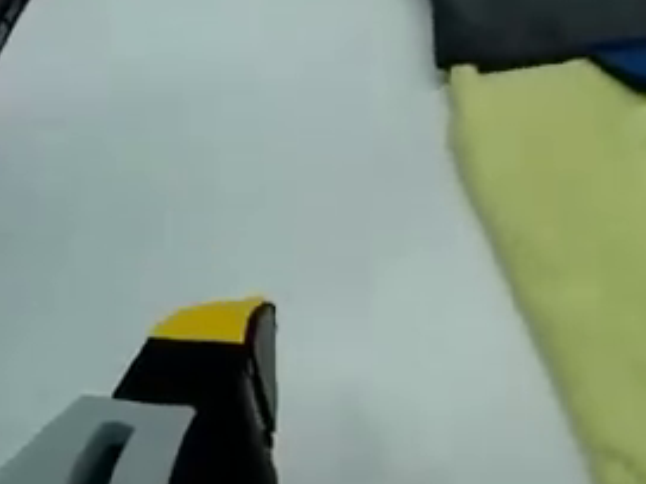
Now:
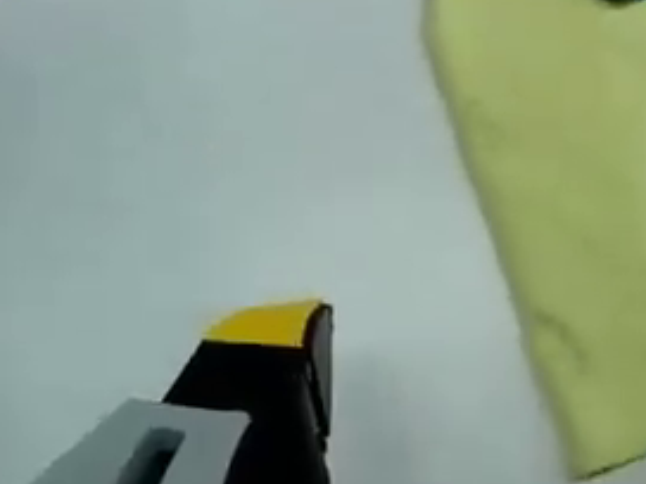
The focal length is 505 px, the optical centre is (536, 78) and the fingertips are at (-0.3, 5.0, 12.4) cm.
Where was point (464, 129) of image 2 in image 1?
[510, 264]
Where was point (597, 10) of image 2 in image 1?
[629, 107]
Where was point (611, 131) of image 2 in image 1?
out of view
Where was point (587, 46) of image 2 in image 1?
[622, 149]
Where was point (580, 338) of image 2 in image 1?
[641, 463]
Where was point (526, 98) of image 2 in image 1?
[568, 220]
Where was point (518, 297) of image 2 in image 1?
[582, 432]
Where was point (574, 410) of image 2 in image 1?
out of view
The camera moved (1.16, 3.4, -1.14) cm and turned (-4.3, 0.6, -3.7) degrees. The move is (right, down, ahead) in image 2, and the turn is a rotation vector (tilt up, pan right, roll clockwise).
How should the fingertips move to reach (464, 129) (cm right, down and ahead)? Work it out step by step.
In image 1: (510, 264)
Lens distortion: too large to triangulate
Depth by eye ≈ 19.9 cm
Right of the camera = (x - centre x) · depth / focal length = (464 - 536) · 19.9 / 505 = -2.8 cm
Down from the camera = (y - centre y) · depth / focal length = (129 - 78) · 19.9 / 505 = 2.0 cm
Offset = (right, down, depth) - fingertips = (-2.8, 2.0, 19.9) - (-0.3, 5.0, 12.4) = (-2.5, -3.0, 7.5) cm
Between the fingers? no
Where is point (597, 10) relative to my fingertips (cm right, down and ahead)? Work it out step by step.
In image 1: (629, 107)
Lens distortion: small
Without the rotation = (629, 107) rotated by (4.3, -0.6, 3.7) degrees = (623, 75)
Shift in y = 75 - 10 = 65 px
Pixels from centre = 75 - 78 = -3 px
Depth = (focal length · move down - pixels from centre · move ahead) / shift = (505 · 3.4 - (-3) · (-1.14)) / 65 = (1717 - 3.42) / 65 = 1713.58 / 65 = 26.4 cm
Right of the camera = (x - centre x) · depth / focal length = (597 - 536) · 26.4 / 505 = 3.2 cm
Down from the camera = (y - centre y) · depth / focal length = (10 - 78) · 26.4 / 505 = -3.6 cm
Offset = (right, down, depth) - fingertips = (3.2, -3.6, 26.4) - (-0.3, 5.0, 12.4) = (3.5, -8.6, 14.0) cm
Between the fingers? no
